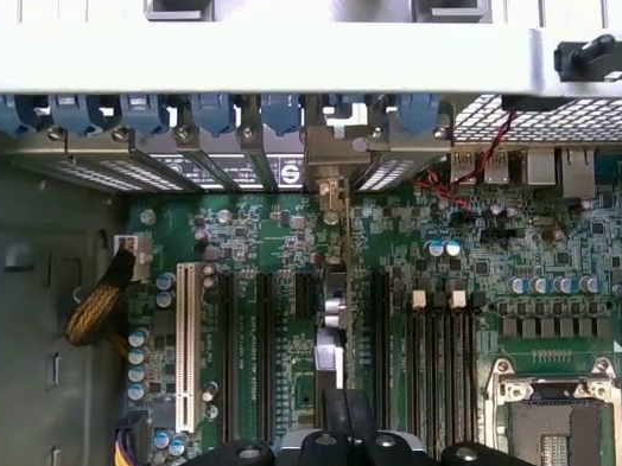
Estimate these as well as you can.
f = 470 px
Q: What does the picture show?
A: The inside of a computer case, with a green motherboard, expansion slots, memory slots and a processor socket, and part of a black gripper at the bottom edge.
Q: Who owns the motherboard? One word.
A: Unknown
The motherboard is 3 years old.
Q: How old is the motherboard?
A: 3 years old
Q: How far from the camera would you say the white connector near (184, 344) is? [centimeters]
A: 24.2 cm.
